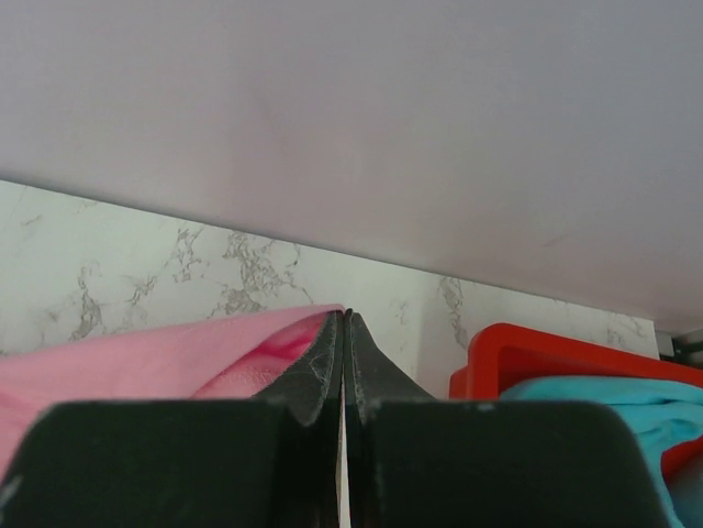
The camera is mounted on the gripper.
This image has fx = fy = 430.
Q1. depth from camera for the spot at (235, 132)
In cm, please. Answer in JSON.
A1. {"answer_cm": 23.2}

Q2. distance camera the spot at (700, 307)
In cm, please. Answer in JSON.
A2. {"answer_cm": 34.5}

Q3. the spot at (234, 240) vs the spot at (655, 132), which is further away
Answer in JSON.
A3. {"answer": "spot at (234, 240)"}

Q4. What depth would a depth sensor at the camera report for the spot at (468, 24) in cm? Answer in JSON.
A4. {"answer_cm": 16.2}

Q5. From the camera, how far is the spot at (65, 180) in cm? Answer in JSON.
A5. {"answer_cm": 29.7}

Q6. Depth of the spot at (31, 206) from the viewer in cm? Answer in JSON.
A6. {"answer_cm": 29.6}

Q7. Distance from the spot at (655, 132) to the spot at (468, 24) in cm? Answer in JSON.
A7. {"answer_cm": 10.6}

Q8. How far is the spot at (234, 240) from the spot at (235, 132) in cm? Answer in JSON.
A8. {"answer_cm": 10.6}

